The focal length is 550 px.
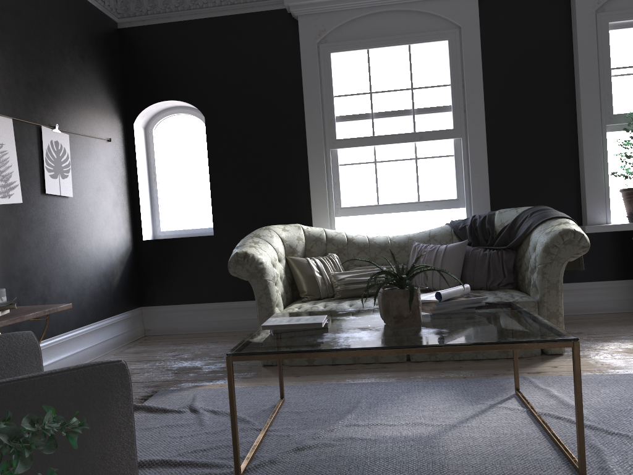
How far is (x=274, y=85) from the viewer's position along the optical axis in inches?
234

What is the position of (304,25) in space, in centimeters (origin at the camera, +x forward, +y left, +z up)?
(575, 13, 234)

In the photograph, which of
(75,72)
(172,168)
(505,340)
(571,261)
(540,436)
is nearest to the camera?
(505,340)

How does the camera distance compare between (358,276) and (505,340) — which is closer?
(505,340)

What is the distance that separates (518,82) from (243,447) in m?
4.67

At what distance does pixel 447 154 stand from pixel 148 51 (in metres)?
3.49

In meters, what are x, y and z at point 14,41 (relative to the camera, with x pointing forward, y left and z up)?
(4.33, 2.39, 1.63)

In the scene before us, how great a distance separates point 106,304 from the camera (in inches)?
216

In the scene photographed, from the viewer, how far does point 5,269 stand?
13.3ft

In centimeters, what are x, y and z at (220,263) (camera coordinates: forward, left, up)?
(611, 107, -16)

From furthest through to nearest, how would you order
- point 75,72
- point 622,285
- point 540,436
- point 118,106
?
point 118,106 → point 622,285 → point 75,72 → point 540,436

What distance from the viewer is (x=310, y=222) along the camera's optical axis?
597 centimetres

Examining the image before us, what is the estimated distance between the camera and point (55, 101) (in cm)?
484

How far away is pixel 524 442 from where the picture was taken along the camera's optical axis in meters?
2.57

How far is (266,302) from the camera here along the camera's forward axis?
14.3 feet

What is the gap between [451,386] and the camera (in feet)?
11.5

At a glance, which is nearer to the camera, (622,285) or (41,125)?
(41,125)

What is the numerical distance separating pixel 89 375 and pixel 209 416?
2.13 m

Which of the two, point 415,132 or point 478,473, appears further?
point 415,132

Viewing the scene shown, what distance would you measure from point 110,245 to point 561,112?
4.83 metres

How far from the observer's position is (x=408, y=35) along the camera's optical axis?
5.66m

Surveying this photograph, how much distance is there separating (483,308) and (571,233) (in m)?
1.46

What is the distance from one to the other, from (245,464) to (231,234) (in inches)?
150
